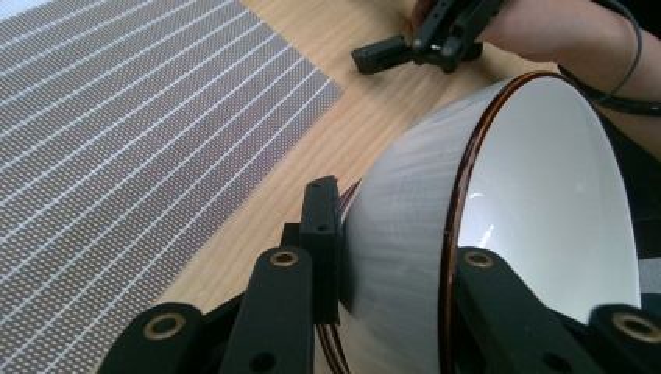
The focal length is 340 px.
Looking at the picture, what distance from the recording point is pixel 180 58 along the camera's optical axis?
20.4 centimetres

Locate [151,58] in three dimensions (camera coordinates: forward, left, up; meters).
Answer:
(0.197, 0.104, 0.075)

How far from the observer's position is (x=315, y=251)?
0.082 meters

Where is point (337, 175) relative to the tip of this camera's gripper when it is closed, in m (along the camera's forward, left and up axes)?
(0.108, 0.005, 0.014)

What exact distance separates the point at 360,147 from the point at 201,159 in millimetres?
106

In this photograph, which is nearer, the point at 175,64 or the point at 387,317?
the point at 387,317

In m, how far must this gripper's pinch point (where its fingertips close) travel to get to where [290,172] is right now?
0.102

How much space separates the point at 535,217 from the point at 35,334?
23.1 cm

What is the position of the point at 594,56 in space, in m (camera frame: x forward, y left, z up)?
(0.268, -0.213, 0.104)

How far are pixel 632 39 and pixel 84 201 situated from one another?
38.5cm

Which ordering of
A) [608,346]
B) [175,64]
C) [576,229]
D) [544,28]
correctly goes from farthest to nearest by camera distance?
[544,28], [175,64], [576,229], [608,346]

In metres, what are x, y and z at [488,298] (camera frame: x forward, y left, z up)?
(0.060, -0.029, -0.020)

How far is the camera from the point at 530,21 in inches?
9.54

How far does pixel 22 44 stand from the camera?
6.72 inches

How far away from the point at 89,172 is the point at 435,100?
25.0cm

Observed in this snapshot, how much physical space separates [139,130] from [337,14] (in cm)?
18.4

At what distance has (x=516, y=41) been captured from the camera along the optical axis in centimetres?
25.4

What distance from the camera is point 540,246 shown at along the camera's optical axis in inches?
6.77

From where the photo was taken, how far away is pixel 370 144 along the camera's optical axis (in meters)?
0.241

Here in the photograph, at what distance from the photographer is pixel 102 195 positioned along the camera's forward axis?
6.36 inches

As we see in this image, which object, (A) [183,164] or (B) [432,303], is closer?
(B) [432,303]

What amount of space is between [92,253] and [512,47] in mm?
306

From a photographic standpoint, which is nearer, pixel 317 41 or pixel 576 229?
pixel 576 229

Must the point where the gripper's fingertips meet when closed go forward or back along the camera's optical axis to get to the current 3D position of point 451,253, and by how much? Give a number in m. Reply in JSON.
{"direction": "back", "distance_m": 0.047}

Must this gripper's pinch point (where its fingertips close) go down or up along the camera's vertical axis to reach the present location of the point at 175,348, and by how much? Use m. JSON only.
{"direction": "down", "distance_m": 0.019}

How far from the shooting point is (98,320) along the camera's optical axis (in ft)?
0.474

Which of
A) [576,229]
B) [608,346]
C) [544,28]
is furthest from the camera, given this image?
[544,28]
